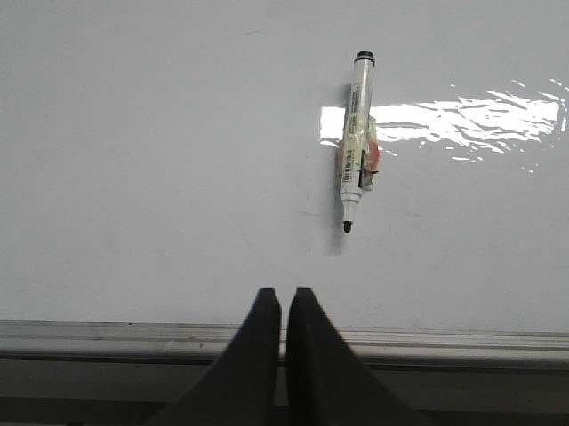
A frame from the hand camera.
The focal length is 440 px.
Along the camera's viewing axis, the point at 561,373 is 27.7 cm out.
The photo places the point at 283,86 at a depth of 34.7 cm.
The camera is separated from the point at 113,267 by 30.0 cm.
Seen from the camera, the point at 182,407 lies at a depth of 6.4 cm.
